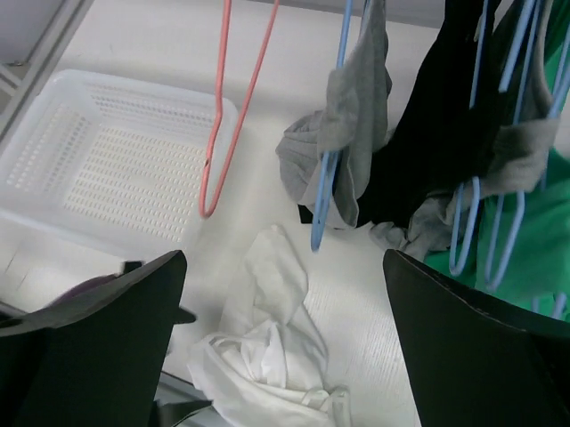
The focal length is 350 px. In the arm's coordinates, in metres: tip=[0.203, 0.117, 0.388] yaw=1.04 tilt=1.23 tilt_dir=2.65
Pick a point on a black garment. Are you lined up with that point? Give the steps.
Black garment: pixel (436, 116)
Spot straight below the gripper: (318, 317)
Offset right in the image ≈ 0.130 m
Offset up in the image ≈ 0.174 m
Image right, in the arm's axes = (cos(yaw), sin(yaw)) = (cos(1.04), sin(1.04)) = (0.506, 0.862)
Image up, in the arm's axes = (-sin(yaw), cos(yaw)) = (-0.862, 0.506)
Move = offset right * image right + offset up * image up = 0.130 * (0.506, 0.862) + 0.174 * (-0.862, 0.506) = (-0.084, 0.200) m
New position = tip + move = (0.203, 0.117) + (-0.084, 0.200) = (0.119, 0.317) m
Distance to move = sqrt((-0.084)^2 + 0.200^2) = 0.217 m
Lined up (within 0.02 m)? 0.217 >= 0.02, so no
